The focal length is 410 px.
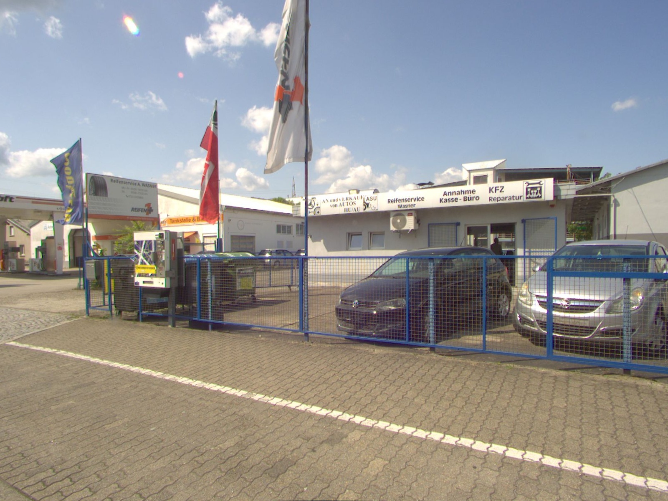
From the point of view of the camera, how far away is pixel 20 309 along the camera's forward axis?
10228 mm

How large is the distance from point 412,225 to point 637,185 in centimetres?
2196

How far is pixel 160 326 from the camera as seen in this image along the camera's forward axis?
787 centimetres

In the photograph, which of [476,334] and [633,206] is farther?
[633,206]

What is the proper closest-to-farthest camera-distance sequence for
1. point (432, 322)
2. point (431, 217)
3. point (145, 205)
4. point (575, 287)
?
point (575, 287)
point (432, 322)
point (145, 205)
point (431, 217)

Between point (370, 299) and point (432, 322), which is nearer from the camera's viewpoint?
point (432, 322)

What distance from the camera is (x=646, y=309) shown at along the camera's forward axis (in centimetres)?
434

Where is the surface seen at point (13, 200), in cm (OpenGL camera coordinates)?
(-1994, 298, -2490)

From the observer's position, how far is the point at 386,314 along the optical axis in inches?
228

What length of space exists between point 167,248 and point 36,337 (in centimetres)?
266

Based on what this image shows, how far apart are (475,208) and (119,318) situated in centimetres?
1123

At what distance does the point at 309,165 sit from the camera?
20.7 ft

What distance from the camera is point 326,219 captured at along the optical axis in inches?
668

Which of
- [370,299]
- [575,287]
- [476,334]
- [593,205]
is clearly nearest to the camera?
[575,287]

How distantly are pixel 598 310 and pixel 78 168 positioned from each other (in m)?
18.7

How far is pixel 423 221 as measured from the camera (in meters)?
15.0

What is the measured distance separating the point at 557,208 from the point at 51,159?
1921cm

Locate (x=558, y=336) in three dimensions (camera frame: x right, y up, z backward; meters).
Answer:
(2.59, -0.96, -4.80)

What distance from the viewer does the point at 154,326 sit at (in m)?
7.70

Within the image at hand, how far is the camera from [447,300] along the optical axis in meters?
5.30

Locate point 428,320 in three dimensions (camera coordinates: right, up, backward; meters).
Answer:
(1.45, -1.03, -6.32)

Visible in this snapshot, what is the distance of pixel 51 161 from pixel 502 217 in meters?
17.8
